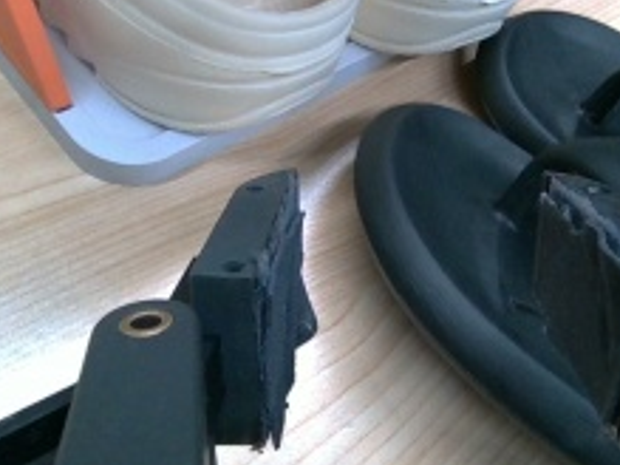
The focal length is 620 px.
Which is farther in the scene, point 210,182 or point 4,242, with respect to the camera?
point 210,182

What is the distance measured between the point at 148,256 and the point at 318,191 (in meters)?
0.064

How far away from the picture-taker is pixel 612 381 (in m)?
0.081

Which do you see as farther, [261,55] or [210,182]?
[210,182]

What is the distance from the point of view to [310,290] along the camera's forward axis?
0.668ft

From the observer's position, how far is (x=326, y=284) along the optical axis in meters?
0.206

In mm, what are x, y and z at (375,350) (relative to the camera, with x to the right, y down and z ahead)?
(22, 38, 200)

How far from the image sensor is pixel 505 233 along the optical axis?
210 mm

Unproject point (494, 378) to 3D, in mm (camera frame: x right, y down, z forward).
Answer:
(54, 42, 176)

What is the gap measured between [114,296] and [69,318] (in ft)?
0.044

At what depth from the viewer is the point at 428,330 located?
0.615 ft

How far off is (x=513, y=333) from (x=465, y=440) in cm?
3.9

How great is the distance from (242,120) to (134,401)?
148 mm

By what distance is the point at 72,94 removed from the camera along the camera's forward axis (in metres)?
0.202

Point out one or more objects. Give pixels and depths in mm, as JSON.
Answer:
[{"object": "sandals", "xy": [496, 177], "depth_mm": 222}]

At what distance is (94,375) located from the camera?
0.066 m

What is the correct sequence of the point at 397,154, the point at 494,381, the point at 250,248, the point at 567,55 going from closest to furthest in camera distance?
the point at 250,248
the point at 494,381
the point at 397,154
the point at 567,55

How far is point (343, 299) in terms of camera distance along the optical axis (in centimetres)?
20.5
